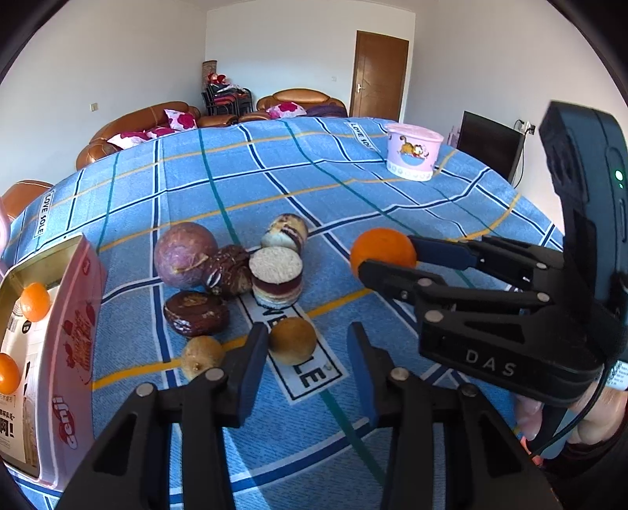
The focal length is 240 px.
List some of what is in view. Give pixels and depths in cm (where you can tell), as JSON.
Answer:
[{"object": "orange", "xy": [383, 255], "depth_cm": 14.5}, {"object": "small brown round fruit", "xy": [293, 339], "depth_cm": 12.0}, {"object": "purple passion fruit", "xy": [185, 255], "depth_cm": 13.9}, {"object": "pink tin", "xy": [74, 334]}]

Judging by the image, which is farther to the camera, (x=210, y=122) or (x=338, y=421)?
(x=210, y=122)

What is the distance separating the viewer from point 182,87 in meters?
2.443

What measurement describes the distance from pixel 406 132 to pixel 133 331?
41.7cm

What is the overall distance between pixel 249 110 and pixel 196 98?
0.936m

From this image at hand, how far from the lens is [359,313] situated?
15.7 cm

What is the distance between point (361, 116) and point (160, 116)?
3.114 m

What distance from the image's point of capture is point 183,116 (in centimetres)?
221.4

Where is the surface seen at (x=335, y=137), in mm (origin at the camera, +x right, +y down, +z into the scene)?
(51, -240, 391)

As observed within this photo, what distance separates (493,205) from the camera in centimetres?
28.8

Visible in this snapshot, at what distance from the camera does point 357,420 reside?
0.105 metres

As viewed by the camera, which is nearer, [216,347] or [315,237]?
[216,347]

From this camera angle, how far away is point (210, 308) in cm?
12.7

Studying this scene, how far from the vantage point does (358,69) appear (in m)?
2.858

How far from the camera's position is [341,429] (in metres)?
0.101

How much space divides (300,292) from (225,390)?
95mm

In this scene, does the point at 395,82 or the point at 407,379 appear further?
the point at 395,82

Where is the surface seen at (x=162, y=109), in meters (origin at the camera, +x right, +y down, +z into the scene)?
(-1.775, -1.950, 2.063)
